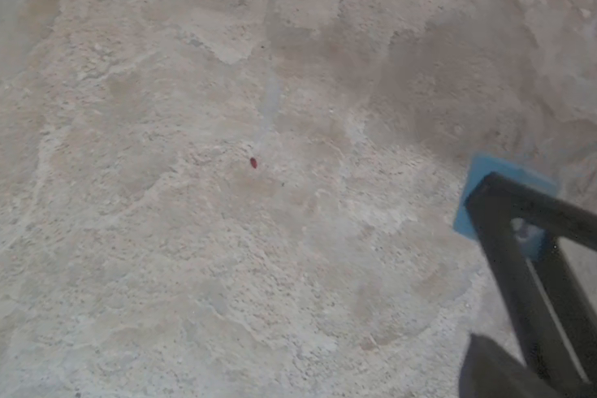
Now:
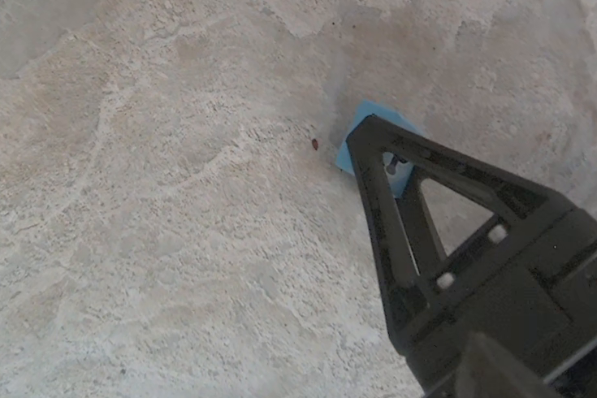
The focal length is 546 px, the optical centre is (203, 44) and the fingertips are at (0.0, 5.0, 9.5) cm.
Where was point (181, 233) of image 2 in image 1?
[126, 259]
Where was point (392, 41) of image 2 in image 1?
[324, 57]
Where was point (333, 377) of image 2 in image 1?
[291, 387]
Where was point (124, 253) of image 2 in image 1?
[71, 282]
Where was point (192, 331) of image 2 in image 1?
[144, 352]
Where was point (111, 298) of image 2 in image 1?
[62, 326]
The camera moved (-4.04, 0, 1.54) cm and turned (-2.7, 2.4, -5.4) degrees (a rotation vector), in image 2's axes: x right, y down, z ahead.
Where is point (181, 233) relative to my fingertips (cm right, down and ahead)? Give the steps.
Same point in image 1: (126, 259)
Lens distortion: small
Corrected for the turn = (126, 259) rotated by (2.7, -2.4, 5.4) degrees = (85, 222)
Shift in x = 85 - 181 = -96 px
Pixels from centre = 85 - 203 = -118 px
Depth = (focal length × move right - pixels from centre × move ahead) / shift = (546 × (-4.04) - (-118) × 1.54) / (-96) = (-2205.84 - (-181.72)) / (-96) = -2024.12 / (-96) = 21.1 cm
Right of the camera ≈ -0.8 cm
Down from the camera ≈ 6.8 cm
Offset = (right, down, depth) - fingertips = (-0.8, 6.8, 21.1) - (0.0, 5.0, 9.5) = (-0.8, 1.8, 11.6) cm
Is that point where the fingertips would close? no
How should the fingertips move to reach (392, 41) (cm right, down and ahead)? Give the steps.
Same point in image 1: (324, 57)
Lens distortion: small
Corrected for the turn = (324, 57) rotated by (2.7, -2.4, 5.4) degrees = (300, 41)
Shift in x = 300 - 392 = -92 px
Pixels from centre = 300 - 203 = 97 px
Depth = (focal length × move right - pixels from centre × move ahead) / shift = (546 × (-4.04) - 97 × 1.54) / (-92) = (-2205.84 - 149.38) / (-92) = -2355.22 / (-92) = 25.6 cm
Right of the camera = (x - centre x) × depth / focal length = (392 - 203) × 25.6 / 546 = 8.9 cm
Down from the camera = (y - centre y) × depth / focal length = (41 - 44) × 25.6 / 546 = -0.1 cm
Offset = (right, down, depth) - fingertips = (8.9, -0.1, 25.6) - (0.0, 5.0, 9.5) = (8.9, -5.1, 16.1) cm
Is that point where the fingertips would close? no
